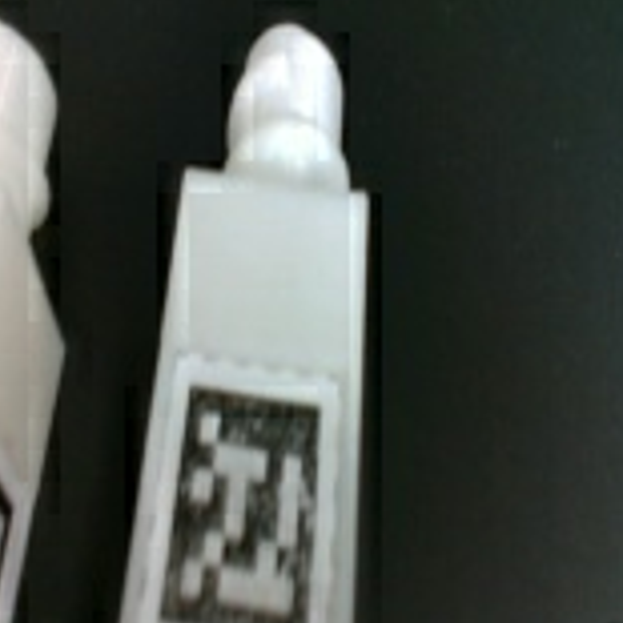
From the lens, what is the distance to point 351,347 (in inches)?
3.66

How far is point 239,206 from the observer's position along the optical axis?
0.100 m

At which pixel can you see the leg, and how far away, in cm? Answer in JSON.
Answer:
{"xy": [259, 448], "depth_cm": 8.7}

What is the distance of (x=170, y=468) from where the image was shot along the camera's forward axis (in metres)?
0.086

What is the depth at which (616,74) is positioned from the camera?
0.507 feet

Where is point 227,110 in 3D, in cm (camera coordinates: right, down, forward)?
(-2.0, -2.6, 14.8)

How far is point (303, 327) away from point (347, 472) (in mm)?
14

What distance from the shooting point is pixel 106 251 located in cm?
13.5

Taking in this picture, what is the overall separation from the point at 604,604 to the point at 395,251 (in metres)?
0.055

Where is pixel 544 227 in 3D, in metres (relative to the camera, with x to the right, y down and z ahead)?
(0.050, -0.010, 0.140)

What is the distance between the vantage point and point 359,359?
0.305ft

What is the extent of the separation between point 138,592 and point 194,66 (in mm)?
89

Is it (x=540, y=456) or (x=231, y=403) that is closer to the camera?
(x=231, y=403)

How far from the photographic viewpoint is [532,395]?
5.00 inches

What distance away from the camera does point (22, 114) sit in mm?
119

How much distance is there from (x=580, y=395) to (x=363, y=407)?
43mm

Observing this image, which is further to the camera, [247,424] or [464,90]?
[464,90]

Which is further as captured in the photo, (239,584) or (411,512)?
(411,512)
